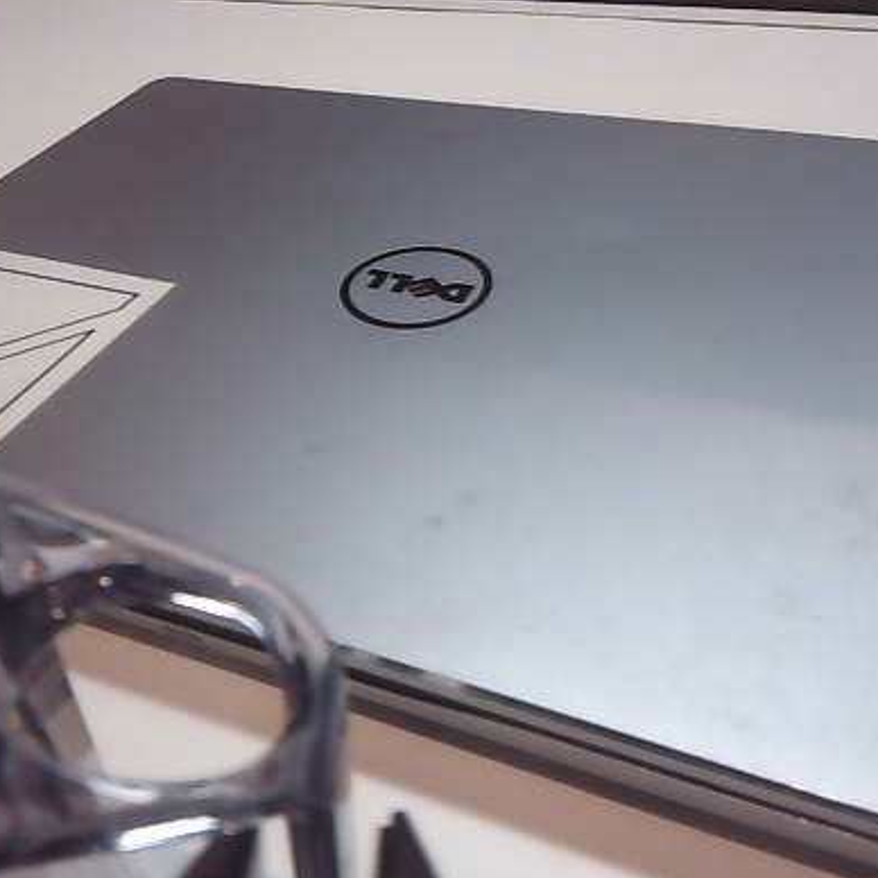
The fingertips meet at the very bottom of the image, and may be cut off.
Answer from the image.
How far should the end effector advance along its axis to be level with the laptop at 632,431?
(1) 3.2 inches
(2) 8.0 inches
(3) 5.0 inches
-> 3
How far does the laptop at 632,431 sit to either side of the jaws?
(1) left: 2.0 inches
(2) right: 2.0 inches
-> 2
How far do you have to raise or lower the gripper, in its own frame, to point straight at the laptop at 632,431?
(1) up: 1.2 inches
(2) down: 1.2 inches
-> 2
